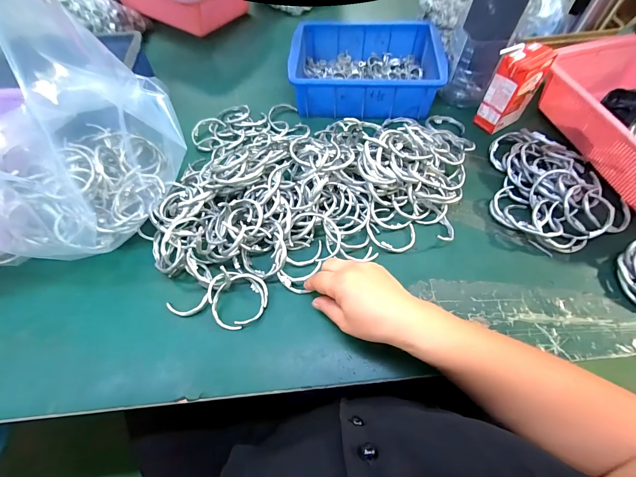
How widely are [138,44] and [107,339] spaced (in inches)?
19.39

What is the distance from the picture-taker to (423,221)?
1.324 feet

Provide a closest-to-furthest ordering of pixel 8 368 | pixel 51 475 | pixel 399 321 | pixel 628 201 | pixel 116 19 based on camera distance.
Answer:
pixel 399 321
pixel 8 368
pixel 628 201
pixel 116 19
pixel 51 475

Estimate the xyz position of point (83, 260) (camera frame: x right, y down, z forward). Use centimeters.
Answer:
(-30.2, 2.9, 38.2)

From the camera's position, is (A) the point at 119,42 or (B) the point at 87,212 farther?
(A) the point at 119,42

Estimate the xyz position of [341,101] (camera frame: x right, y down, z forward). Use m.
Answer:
(0.039, -0.223, 0.482)

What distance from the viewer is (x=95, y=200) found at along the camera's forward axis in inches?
15.01

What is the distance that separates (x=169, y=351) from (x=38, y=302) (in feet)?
0.614

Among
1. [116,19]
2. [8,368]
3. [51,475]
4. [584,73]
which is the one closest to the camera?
[8,368]

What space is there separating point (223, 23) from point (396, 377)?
2.429 feet

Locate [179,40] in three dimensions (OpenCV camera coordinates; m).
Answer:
(-0.300, -0.427, 0.640)

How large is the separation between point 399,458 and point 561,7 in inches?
30.55

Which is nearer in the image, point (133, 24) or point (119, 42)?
point (119, 42)

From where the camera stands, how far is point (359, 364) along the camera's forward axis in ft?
1.046

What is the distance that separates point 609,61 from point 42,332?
2.917 feet

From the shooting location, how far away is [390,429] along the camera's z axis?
0.204 metres

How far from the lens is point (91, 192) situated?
37.4 cm

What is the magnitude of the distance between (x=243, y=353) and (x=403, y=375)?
17.4 cm

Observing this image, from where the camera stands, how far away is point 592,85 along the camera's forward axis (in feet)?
1.636

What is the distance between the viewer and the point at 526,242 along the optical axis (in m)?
0.382

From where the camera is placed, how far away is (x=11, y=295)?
14.61 inches

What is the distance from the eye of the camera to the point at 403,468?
168 mm

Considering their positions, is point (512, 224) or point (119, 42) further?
point (119, 42)
